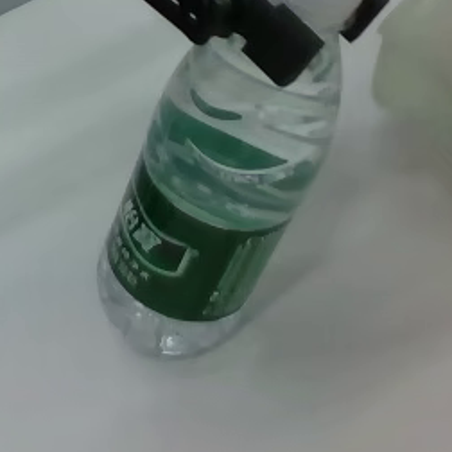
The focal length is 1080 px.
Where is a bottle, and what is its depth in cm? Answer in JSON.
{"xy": [235, 147], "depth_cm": 36.3}
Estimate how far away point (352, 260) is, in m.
0.44
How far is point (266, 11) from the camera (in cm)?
33.6
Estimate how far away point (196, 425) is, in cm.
39.2
